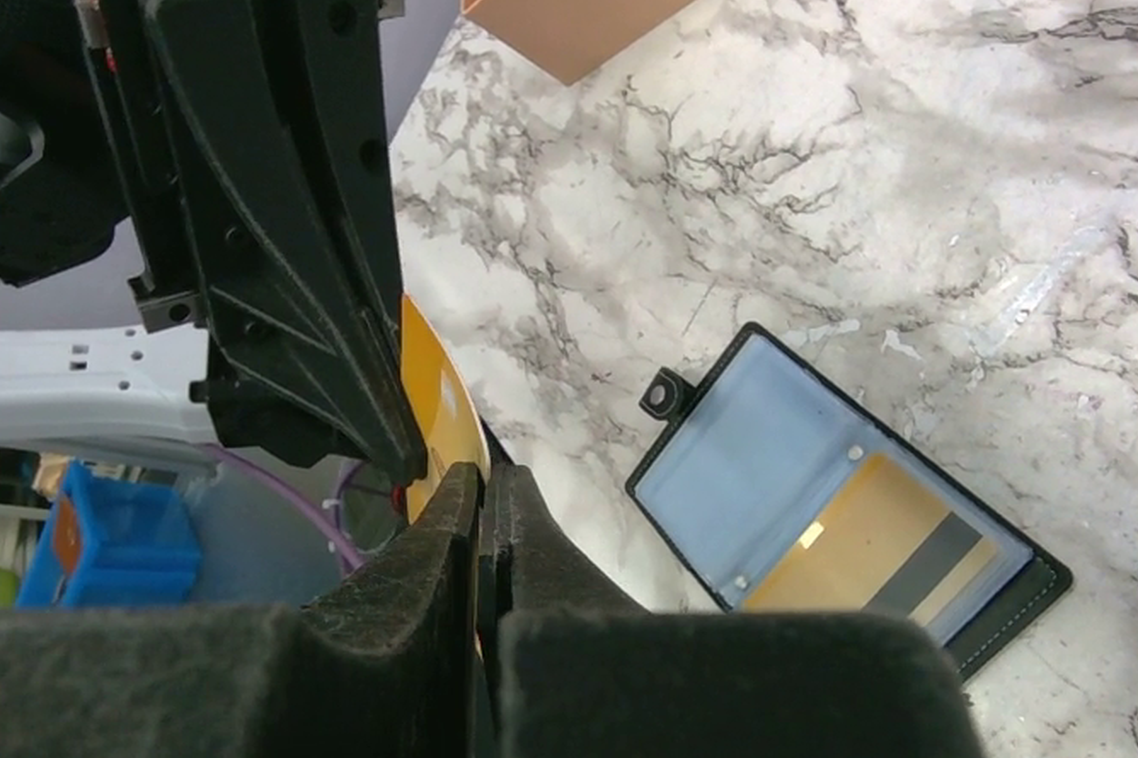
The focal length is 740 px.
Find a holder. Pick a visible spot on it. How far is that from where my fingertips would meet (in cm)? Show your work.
Where the fingertips would meet: at (491, 478), depth ≈ 14.9 cm
Holder: at (752, 459), depth ≈ 31.9 cm
Ahead = object depth − fingertip depth = 31.9 − 14.9 = 17.0 cm
Right of the fingertips ≈ 10.5 cm
Down from the fingertips ≈ 1.3 cm
Straight-line distance = √(ahead² + right² + down²) = √(17.0² + 10.5² + 1.3²) = 20.0 cm
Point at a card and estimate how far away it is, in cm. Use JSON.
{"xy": [436, 407], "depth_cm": 18.2}
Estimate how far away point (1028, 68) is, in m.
0.277
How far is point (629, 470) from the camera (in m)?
0.375
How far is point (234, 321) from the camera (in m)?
0.210
